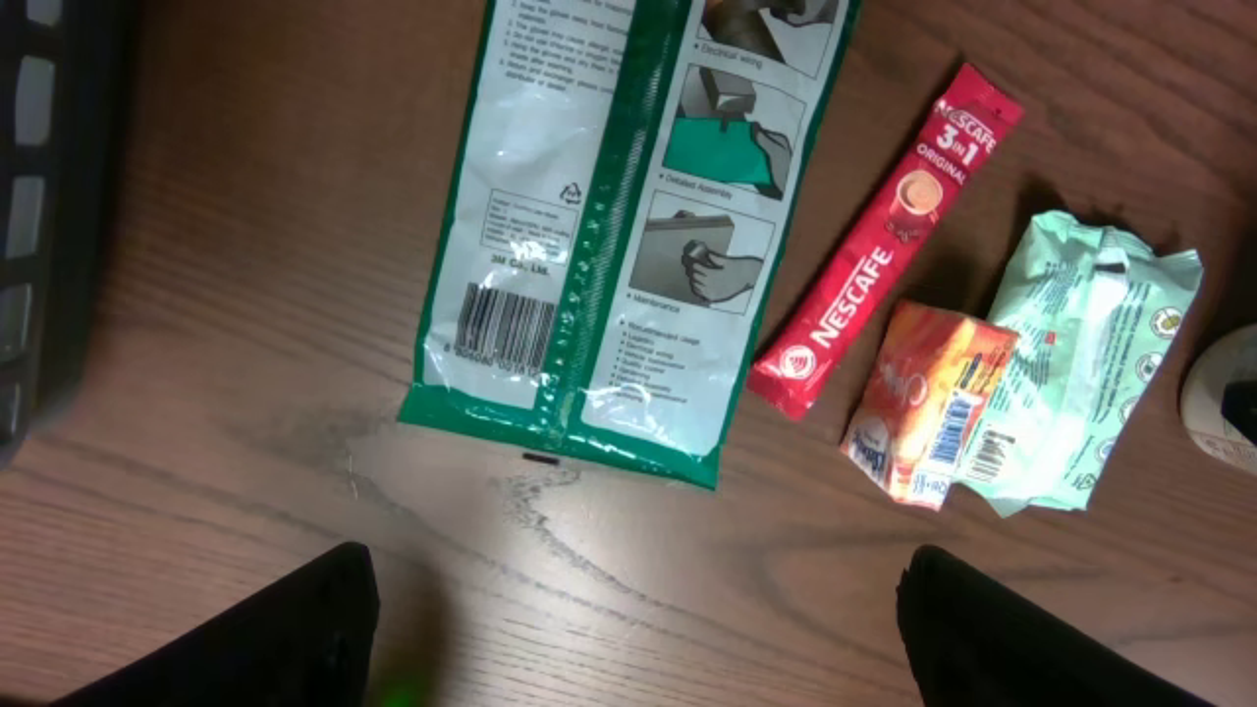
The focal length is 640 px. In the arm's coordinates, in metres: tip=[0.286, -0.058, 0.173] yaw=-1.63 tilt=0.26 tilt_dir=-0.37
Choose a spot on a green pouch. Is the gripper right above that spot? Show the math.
Green pouch: at (611, 217)
Spot straight below the gripper: (598, 351)
Offset right in the picture ~ 0.005 m
Offset up in the picture ~ 0.052 m
Picture right, in the arm's axes = (cos(yaw), sin(yaw)) = (cos(-1.63), sin(-1.63)) = (-0.059, -0.998)
Picture up, in the arm's axes = (-sin(yaw), cos(yaw)) = (0.998, -0.059)
Move = offset right * picture right + offset up * picture up = 0.005 * (-0.059, -0.998) + 0.052 * (0.998, -0.059) = (0.052, -0.008) m
New position = tip + move = (0.286, -0.058) + (0.052, -0.008) = (0.338, -0.066) m
Length of the move = sqrt(0.052**2 + (-0.008)**2) = 0.053 m
Lined up (within 0.02 m)? 0.053 >= 0.02, so no
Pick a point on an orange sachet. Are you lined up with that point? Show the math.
Orange sachet: at (933, 401)
Spot straight below the gripper: (598, 351)
Offset right in the picture ~ 0.122 m
Offset up in the picture ~ -0.012 m
Picture right, in the arm's axes = (cos(yaw), sin(yaw)) = (cos(-1.63), sin(-1.63)) = (-0.059, -0.998)
Picture up, in the arm's axes = (-sin(yaw), cos(yaw)) = (0.998, -0.059)
Move = offset right * picture right + offset up * picture up = 0.122 * (-0.059, -0.998) + (-0.012) * (0.998, -0.059) = (-0.019, -0.121) m
New position = tip + move = (0.286, -0.058) + (-0.019, -0.121) = (0.267, -0.179) m
Length of the move = sqrt((-0.019)**2 + (-0.121)**2) = 0.122 m
Lined up (within 0.02 m)? 0.122 >= 0.02, so no
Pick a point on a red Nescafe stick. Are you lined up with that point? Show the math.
Red Nescafe stick: at (886, 248)
Spot straight below the gripper: (598, 351)
Offset right in the picture ~ 0.119 m
Offset up in the picture ~ 0.042 m
Picture right, in the arm's axes = (cos(yaw), sin(yaw)) = (cos(-1.63), sin(-1.63)) = (-0.059, -0.998)
Picture up, in the arm's axes = (-sin(yaw), cos(yaw)) = (0.998, -0.059)
Move = offset right * picture right + offset up * picture up = 0.119 * (-0.059, -0.998) + 0.042 * (0.998, -0.059) = (0.035, -0.121) m
New position = tip + move = (0.286, -0.058) + (0.035, -0.121) = (0.321, -0.179) m
Length of the move = sqrt(0.035**2 + (-0.121)**2) = 0.126 m
Lined up (within 0.02 m)? 0.126 >= 0.02, so no
